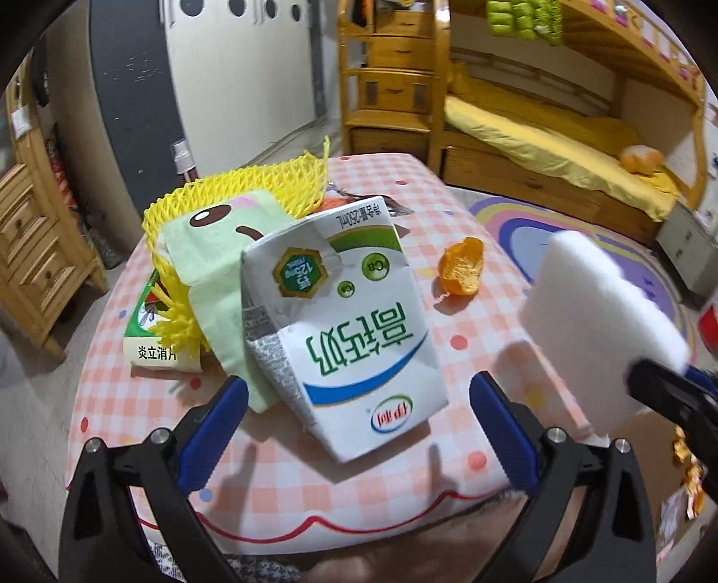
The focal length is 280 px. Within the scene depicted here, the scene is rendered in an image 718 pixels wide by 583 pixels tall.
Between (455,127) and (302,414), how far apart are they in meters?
1.312

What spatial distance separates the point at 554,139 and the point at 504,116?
0.326 meters

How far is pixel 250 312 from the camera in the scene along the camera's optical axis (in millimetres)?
108

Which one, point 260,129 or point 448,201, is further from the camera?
point 260,129

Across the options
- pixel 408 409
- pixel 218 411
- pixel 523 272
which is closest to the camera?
pixel 218 411

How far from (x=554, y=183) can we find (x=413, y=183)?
47.17 inches

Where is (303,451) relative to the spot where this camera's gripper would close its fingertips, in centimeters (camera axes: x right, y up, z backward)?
(-3.1, -4.8, -0.6)

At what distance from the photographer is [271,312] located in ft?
0.361

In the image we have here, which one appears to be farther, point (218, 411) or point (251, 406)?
point (251, 406)

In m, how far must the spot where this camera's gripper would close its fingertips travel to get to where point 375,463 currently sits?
0.053

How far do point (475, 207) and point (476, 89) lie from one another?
1.323m

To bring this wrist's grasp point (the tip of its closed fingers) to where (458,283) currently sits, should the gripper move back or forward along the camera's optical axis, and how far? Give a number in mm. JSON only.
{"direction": "forward", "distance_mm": 65}

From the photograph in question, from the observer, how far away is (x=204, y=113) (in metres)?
0.932

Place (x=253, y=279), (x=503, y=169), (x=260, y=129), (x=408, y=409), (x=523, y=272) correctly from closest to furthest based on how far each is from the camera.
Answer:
(x=253, y=279)
(x=408, y=409)
(x=523, y=272)
(x=503, y=169)
(x=260, y=129)

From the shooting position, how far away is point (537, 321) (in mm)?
135

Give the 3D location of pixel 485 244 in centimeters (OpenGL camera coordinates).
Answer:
(13.1, 6.1, -26.0)

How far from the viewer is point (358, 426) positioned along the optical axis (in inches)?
4.55

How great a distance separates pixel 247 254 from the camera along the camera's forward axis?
0.321ft

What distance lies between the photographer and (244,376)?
12.2 cm

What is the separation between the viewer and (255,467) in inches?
5.08

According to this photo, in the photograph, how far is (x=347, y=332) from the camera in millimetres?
118

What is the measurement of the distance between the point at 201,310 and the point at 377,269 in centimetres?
8.3

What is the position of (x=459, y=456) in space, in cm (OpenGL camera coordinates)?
(5.7, -8.6, -13.1)

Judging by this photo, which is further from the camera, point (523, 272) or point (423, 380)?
point (523, 272)

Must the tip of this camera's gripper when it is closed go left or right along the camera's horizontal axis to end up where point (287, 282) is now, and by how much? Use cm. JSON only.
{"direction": "left", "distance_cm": 2.8}

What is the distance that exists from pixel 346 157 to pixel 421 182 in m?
0.148

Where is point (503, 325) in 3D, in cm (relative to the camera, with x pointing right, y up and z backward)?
(11.0, -1.7, -19.0)
